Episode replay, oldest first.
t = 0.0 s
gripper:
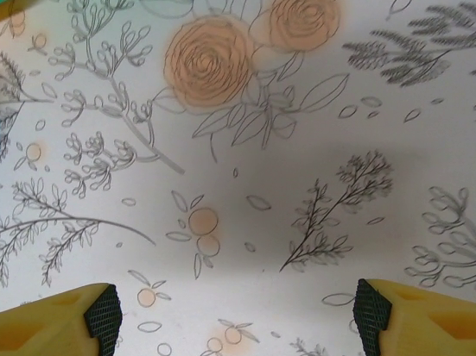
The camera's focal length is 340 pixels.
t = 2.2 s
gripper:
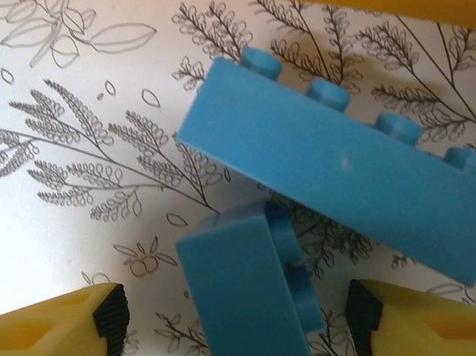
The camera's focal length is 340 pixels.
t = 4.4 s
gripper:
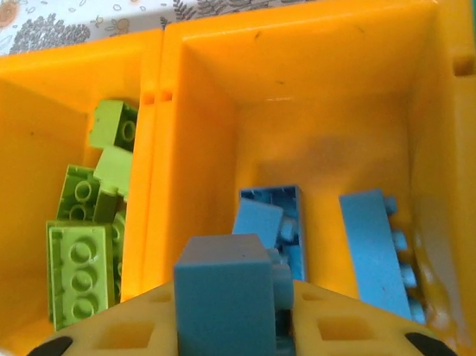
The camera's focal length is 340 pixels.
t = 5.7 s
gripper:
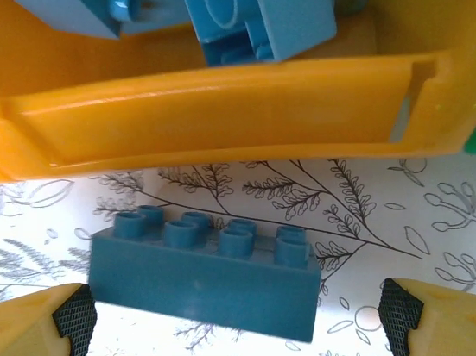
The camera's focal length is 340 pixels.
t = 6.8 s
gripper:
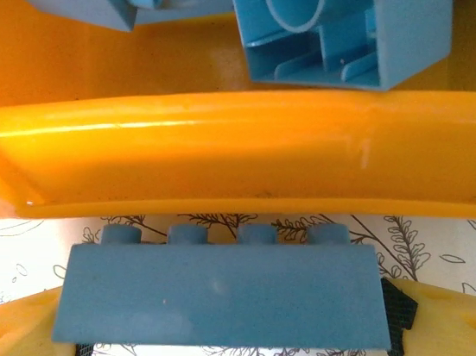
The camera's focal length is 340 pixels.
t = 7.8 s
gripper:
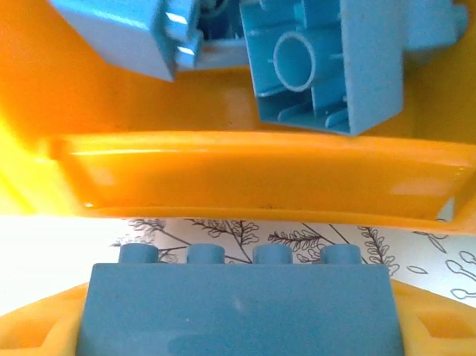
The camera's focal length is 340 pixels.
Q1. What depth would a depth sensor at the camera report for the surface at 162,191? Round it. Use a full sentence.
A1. From the lens, the surface at 162,191 is about 0.08 m away.

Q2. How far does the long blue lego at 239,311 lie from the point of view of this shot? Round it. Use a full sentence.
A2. Seen from the camera, the long blue lego at 239,311 lies at a depth of 0.06 m.

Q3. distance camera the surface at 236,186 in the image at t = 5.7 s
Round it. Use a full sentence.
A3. By my estimate, the surface at 236,186 in the image at t = 5.7 s is 0.12 m from the camera.

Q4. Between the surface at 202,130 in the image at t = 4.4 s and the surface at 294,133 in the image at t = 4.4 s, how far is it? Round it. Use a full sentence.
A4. The surface at 294,133 in the image at t = 4.4 s and the surface at 202,130 in the image at t = 4.4 s are 0.06 m apart.

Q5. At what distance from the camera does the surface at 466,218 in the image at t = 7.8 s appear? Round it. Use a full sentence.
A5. The surface at 466,218 in the image at t = 7.8 s appears at a camera distance of 0.08 m.

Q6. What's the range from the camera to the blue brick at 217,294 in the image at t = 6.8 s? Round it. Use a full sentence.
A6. The blue brick at 217,294 in the image at t = 6.8 s is at a depth of 0.07 m.

